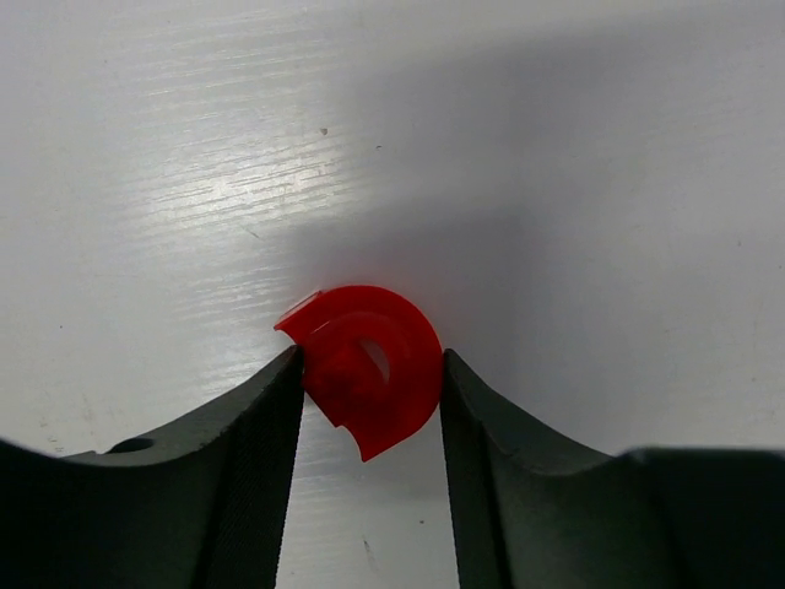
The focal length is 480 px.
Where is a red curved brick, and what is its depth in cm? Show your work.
Position in the image: (380, 381)
Opposite edges: (322, 291), (418, 430)
Apparent size = √((418 − 322)² + (430 − 291)²) = 169 px
True size ≈ 5.0 cm
Depth = focal length × true size / apparent size = 480 × 5.0 / 169 = 14.2 cm
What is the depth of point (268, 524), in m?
0.104
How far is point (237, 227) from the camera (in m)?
0.140
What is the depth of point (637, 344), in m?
0.151
